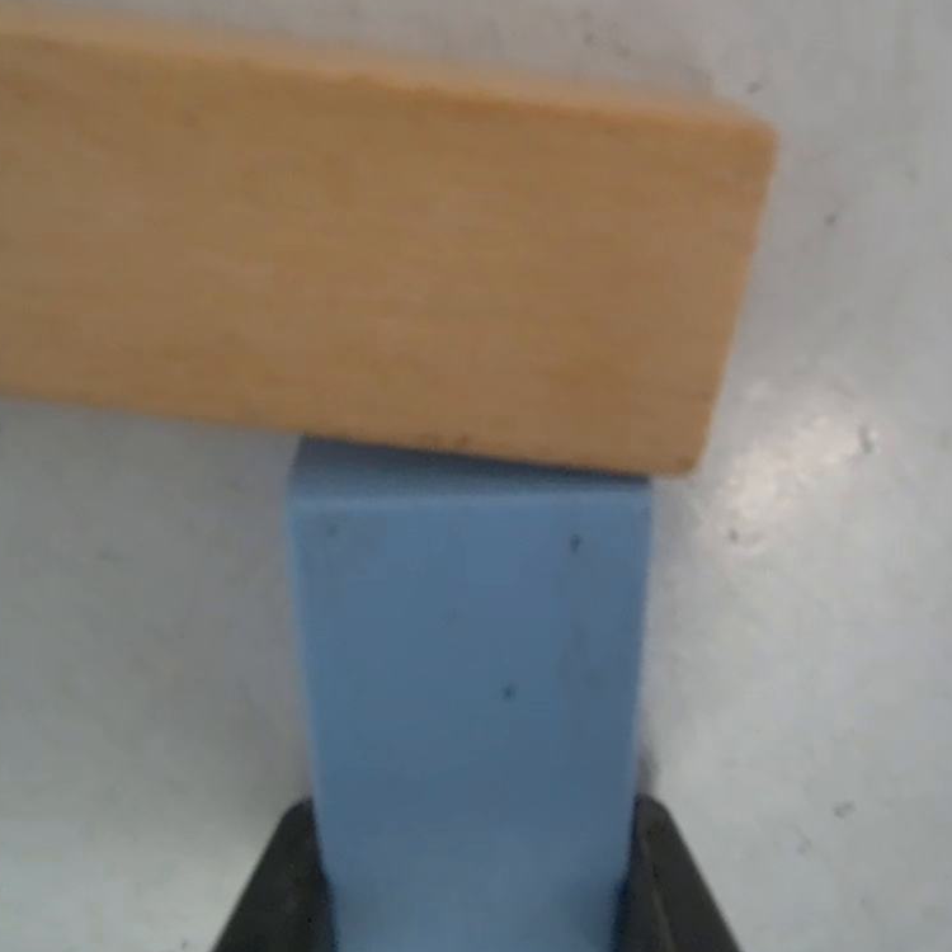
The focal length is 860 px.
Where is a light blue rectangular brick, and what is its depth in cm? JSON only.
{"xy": [467, 659], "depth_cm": 6.9}
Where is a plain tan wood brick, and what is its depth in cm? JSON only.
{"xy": [175, 221], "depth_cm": 5.6}
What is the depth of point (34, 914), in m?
0.102
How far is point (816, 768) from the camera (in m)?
0.094
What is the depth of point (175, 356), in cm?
5.9
